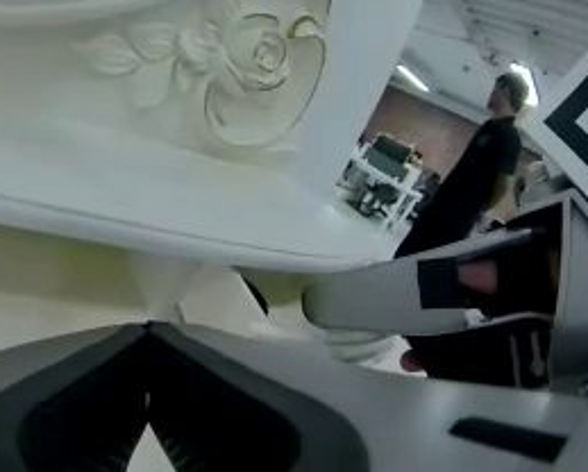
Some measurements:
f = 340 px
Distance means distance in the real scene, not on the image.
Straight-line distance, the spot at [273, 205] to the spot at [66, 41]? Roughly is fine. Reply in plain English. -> My estimate is 0.20 m.
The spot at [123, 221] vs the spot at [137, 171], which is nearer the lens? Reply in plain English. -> The spot at [123, 221].
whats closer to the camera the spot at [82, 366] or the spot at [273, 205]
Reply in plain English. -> Pretty sure it's the spot at [82, 366].
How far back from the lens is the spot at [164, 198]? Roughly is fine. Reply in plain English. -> Somewhere near 0.18 m.
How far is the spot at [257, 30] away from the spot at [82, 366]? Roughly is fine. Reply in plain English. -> approx 0.25 m
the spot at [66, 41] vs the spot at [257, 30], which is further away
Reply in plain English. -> I'd go with the spot at [257, 30].
